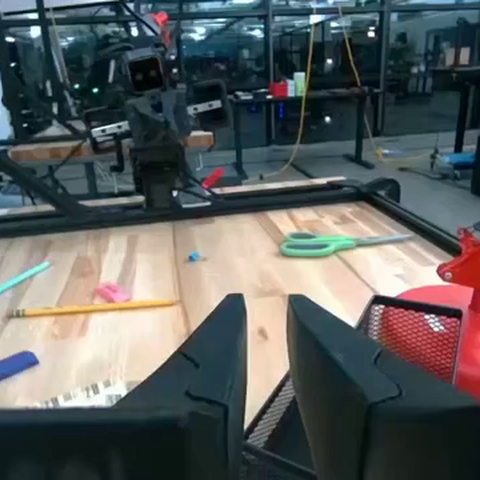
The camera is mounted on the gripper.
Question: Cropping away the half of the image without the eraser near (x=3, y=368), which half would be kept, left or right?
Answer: left

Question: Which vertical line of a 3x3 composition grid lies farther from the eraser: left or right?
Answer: right

